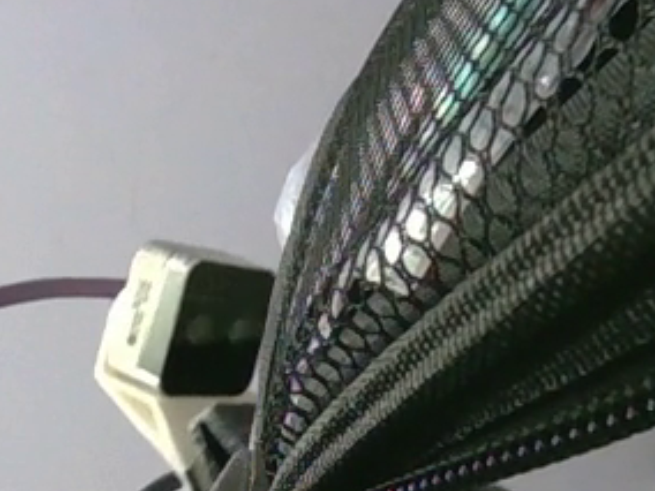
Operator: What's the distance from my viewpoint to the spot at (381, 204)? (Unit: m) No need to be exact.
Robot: Estimated at 0.10 m.
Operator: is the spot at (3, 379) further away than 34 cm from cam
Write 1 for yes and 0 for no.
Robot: 1
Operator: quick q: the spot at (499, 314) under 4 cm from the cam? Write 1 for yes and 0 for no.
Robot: 0
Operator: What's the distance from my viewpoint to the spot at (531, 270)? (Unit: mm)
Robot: That's 87 mm.
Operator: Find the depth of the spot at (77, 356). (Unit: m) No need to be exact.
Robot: Approximately 0.65 m.
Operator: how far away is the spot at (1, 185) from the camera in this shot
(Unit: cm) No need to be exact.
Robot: The camera is 64 cm from the spot at (1, 185).
